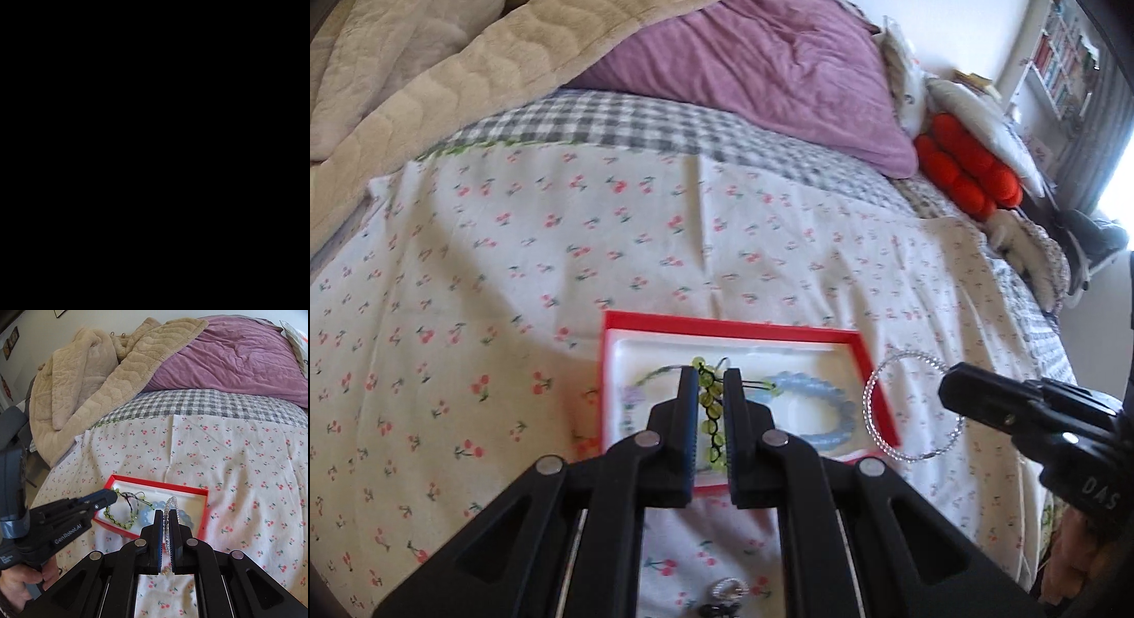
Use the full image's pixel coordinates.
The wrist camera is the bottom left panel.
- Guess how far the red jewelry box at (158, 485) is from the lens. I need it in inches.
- 9.3 in.
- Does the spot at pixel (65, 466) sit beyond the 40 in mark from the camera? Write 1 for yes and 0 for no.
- 0
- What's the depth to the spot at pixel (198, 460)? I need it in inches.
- 11.5 in.
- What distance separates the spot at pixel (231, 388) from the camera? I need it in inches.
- 16.7 in.
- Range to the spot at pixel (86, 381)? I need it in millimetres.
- 605 mm.
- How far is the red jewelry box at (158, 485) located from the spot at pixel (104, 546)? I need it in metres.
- 0.152 m.
